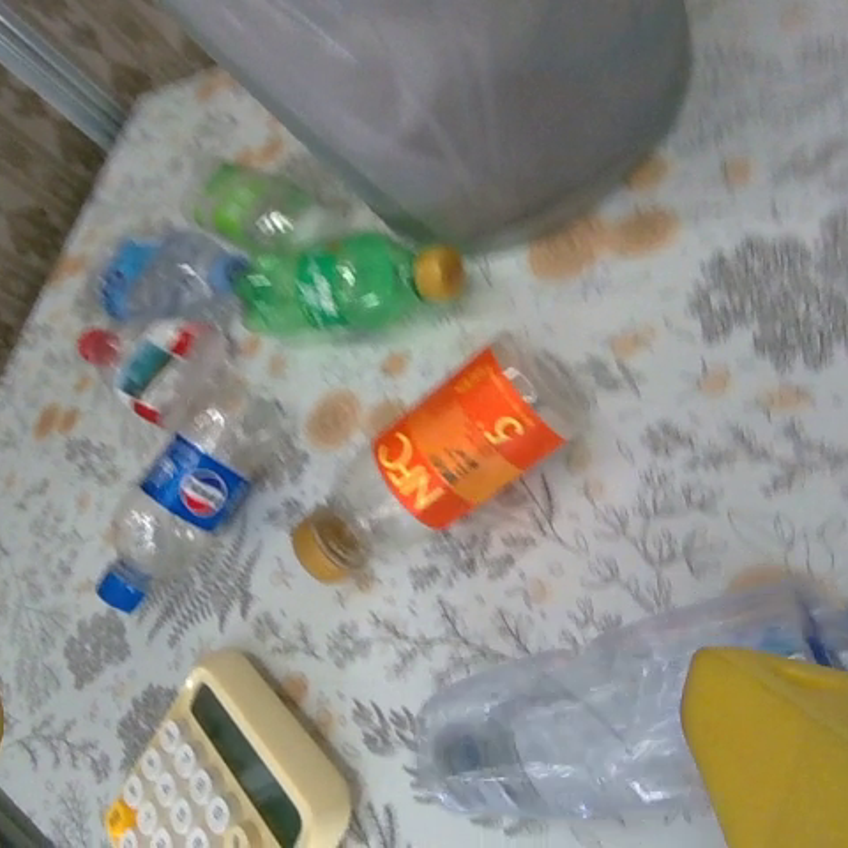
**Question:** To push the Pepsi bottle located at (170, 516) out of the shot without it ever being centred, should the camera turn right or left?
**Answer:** Right.

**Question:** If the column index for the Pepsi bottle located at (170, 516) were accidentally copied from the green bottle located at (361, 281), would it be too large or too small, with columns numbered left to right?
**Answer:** Too large.

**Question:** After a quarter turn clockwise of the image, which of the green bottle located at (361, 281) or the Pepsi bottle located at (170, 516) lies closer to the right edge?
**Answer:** The green bottle.

